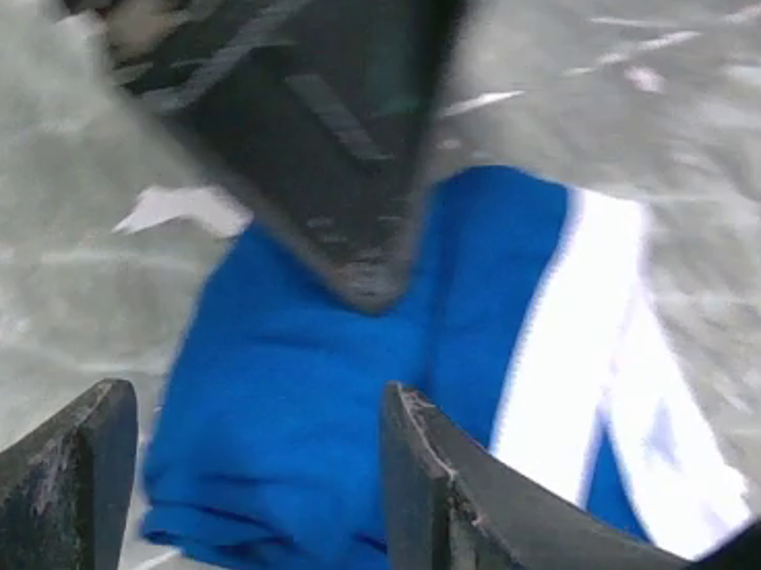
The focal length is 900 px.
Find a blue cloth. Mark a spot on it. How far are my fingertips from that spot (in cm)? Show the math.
Where the fingertips would meet: at (258, 406), depth ≈ 14.9 cm
Blue cloth: at (261, 463), depth ≈ 18.3 cm
Ahead = object depth - fingertip depth = 18.3 - 14.9 = 3.4 cm
Right of the fingertips ≈ -0.1 cm
Down from the fingertips ≈ 1.6 cm
Total distance = sqrt(ahead^2 + right^2 + down^2) = sqrt(3.4^2 + (-0.1)^2 + 1.6^2) = 3.8 cm
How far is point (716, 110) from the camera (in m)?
0.25
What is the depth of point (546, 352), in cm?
20.4
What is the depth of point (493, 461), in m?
0.11
